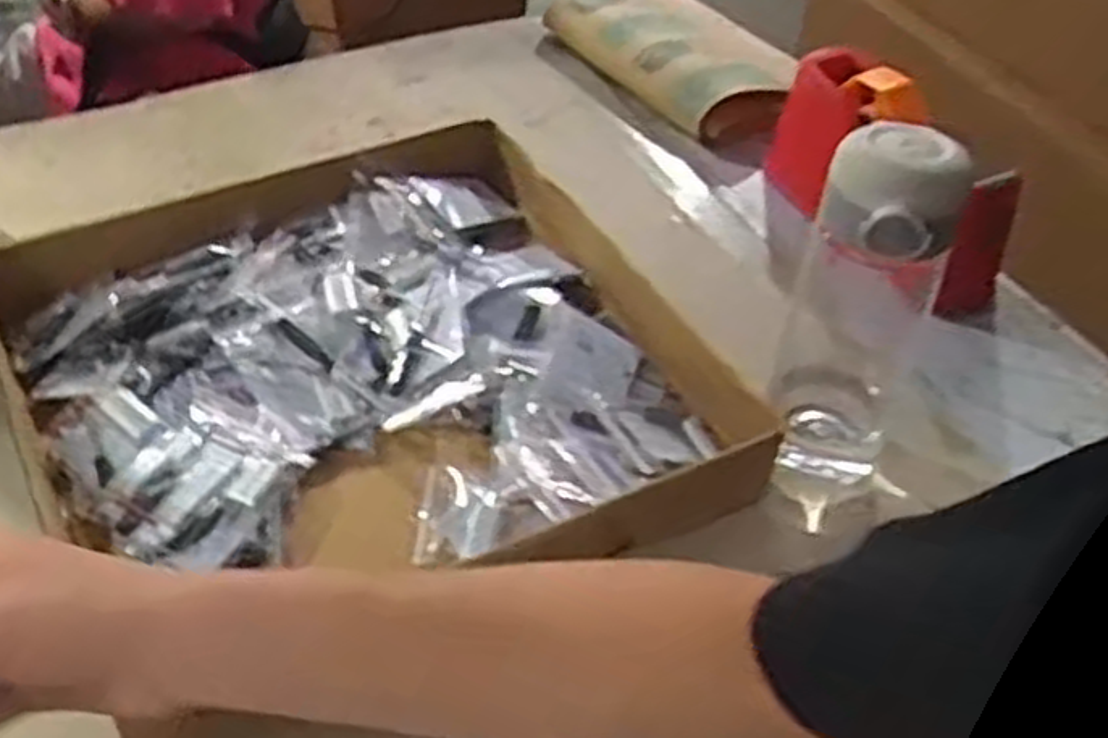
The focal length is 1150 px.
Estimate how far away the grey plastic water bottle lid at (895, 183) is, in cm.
55.6
